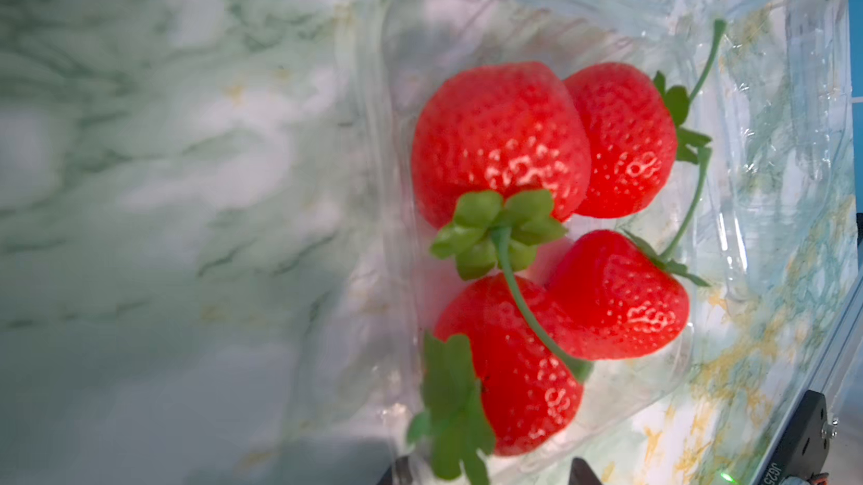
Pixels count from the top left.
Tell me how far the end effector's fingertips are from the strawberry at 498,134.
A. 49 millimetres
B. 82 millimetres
B
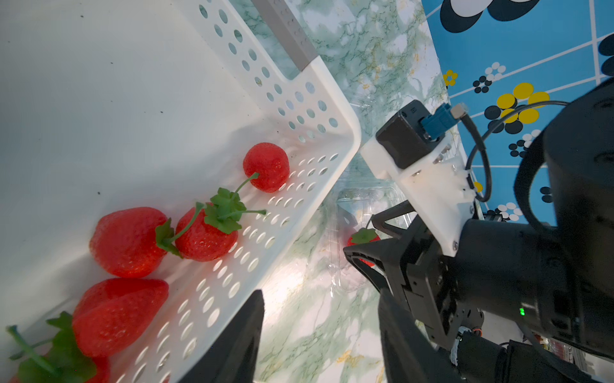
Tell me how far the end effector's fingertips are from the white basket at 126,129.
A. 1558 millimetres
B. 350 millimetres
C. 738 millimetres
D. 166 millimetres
D
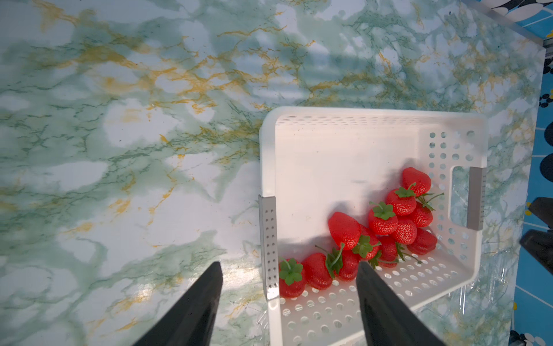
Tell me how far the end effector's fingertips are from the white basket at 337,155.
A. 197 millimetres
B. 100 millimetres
A
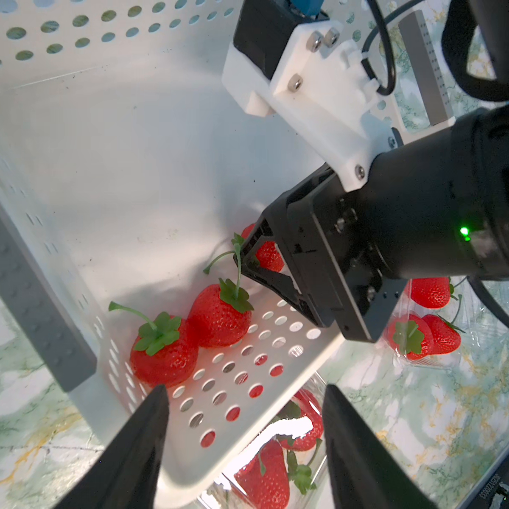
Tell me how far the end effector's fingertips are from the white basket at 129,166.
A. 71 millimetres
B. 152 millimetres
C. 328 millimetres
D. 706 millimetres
B
